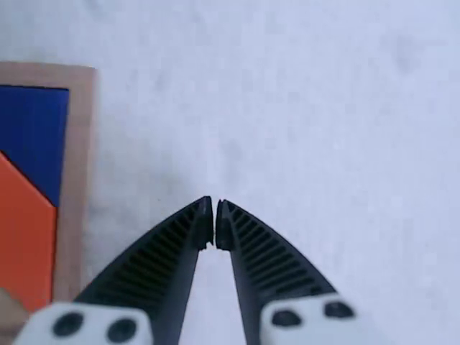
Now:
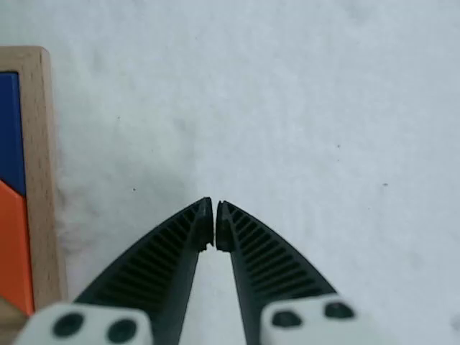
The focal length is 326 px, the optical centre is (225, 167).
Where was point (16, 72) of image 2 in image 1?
[68, 89]
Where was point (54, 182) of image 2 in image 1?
[86, 193]
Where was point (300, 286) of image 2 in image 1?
on the gripper
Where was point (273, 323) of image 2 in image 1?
on the gripper
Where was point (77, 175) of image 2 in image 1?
[108, 189]
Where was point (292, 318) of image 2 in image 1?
on the gripper
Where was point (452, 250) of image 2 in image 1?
out of view
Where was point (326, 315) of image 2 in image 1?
on the gripper
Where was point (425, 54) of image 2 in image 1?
out of view
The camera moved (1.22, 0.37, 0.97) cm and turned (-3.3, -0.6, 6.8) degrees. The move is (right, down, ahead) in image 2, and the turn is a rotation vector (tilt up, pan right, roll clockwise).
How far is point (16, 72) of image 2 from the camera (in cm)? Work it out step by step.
Same point in image 1: (68, 89)
Lens distortion: small
Without the rotation = (68, 89) rotated by (3.3, 0.6, -6.8) degrees = (61, 89)
Disparity in x = 61 - 16 = 45 px
Pixels from centre = 61 - 225 = -164 px
Depth = (focal length * move right - pixels from centre * move ahead) / disparity = (326 * 1.22 - (-164) * 0.97) / 45 = (397.72 - (-159.08)) / 45 = 556.8 / 45 = 12.4 cm
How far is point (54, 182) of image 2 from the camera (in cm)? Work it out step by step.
Same point in image 1: (86, 193)
Lens distortion: small
Without the rotation = (86, 193) rotated by (3.3, 0.6, -6.8) degrees = (94, 190)
Disparity in x = 94 - 54 = 40 px
Pixels from centre = 94 - 225 = -131 px
Depth = (focal length * move right - pixels from centre * move ahead) / disparity = (326 * 1.22 - (-131) * 0.97) / 40 = (397.72 - (-127.07)) / 40 = 524.79 / 40 = 13.1 cm
